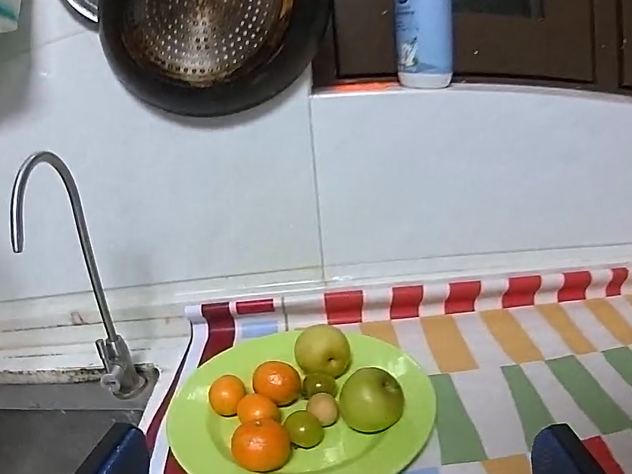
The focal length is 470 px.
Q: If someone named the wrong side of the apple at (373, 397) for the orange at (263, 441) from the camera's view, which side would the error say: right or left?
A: Right
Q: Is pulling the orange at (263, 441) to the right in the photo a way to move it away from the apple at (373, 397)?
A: No
